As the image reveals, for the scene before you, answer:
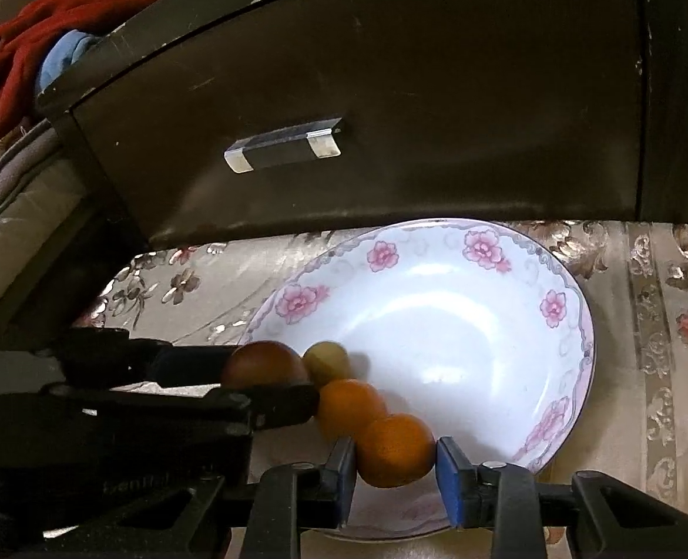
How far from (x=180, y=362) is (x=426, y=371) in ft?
0.39

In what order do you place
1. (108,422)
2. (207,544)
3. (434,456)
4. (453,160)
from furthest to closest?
1. (453,160)
2. (434,456)
3. (108,422)
4. (207,544)

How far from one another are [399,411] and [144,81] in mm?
307

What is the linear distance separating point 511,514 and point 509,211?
23.2 cm

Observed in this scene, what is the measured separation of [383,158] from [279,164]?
0.07 metres

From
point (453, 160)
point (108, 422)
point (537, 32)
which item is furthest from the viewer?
point (453, 160)

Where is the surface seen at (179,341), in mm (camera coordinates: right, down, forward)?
(-129, 45, 320)

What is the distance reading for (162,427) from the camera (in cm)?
10.8

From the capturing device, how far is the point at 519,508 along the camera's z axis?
0.07 meters

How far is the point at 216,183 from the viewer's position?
0.35 m

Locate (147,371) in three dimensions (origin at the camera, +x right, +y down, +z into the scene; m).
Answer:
(-0.089, 0.038, 0.178)

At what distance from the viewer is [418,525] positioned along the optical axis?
0.13 m

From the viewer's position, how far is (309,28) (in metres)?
0.23

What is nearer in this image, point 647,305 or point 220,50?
point 647,305

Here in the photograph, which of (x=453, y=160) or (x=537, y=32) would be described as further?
(x=453, y=160)

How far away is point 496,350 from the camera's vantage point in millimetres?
201

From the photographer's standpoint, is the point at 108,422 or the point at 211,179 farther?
the point at 211,179

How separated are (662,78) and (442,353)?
194 millimetres

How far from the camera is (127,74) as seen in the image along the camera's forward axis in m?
0.30

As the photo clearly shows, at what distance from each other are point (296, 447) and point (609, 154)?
0.773ft

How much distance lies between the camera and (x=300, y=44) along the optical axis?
240 millimetres

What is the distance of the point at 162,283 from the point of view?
388 mm

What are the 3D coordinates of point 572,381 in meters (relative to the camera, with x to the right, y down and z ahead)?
(0.089, 0.038, 0.149)
